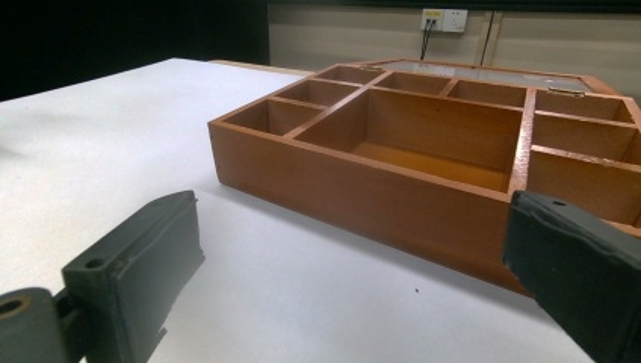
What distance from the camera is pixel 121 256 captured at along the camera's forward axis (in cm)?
6.2

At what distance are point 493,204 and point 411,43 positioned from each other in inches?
59.15

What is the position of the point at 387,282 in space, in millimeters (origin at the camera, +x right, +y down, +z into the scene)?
(36, 53, 173)

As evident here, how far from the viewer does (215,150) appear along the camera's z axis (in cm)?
23.9

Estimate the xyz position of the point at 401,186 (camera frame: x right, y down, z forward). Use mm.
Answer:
(42, 3, 169)

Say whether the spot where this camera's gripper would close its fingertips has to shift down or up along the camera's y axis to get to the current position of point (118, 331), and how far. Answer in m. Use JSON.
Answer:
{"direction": "down", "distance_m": 0.021}

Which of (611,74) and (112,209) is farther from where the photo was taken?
(611,74)

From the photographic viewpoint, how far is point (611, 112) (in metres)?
0.258

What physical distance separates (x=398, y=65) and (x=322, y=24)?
131.6 centimetres

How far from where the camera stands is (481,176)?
0.255 m

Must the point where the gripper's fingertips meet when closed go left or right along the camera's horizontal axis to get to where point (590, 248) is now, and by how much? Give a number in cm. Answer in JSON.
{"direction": "right", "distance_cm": 4.3}

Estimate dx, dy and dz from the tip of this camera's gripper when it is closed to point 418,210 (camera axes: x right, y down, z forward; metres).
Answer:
(0.042, 0.009, 0.059)

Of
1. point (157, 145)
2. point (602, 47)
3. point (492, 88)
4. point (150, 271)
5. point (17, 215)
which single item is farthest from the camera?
point (602, 47)

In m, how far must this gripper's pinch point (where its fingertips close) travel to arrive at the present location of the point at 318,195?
0.094

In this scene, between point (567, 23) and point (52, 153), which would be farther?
point (567, 23)

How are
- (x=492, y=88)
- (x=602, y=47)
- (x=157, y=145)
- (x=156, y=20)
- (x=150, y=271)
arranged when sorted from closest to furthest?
(x=150, y=271) < (x=492, y=88) < (x=157, y=145) < (x=156, y=20) < (x=602, y=47)

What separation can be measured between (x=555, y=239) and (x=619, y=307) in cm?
1.6

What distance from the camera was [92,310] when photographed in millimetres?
59

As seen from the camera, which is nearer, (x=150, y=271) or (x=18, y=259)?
(x=150, y=271)

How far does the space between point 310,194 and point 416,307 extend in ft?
0.295

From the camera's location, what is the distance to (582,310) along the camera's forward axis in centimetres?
6.5

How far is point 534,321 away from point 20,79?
1.124m

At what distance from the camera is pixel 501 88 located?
288mm

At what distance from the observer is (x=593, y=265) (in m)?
0.062

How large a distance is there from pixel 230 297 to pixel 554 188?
7.72 inches

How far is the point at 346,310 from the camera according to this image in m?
0.158

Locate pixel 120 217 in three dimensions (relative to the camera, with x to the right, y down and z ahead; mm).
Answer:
(-137, 25, 224)
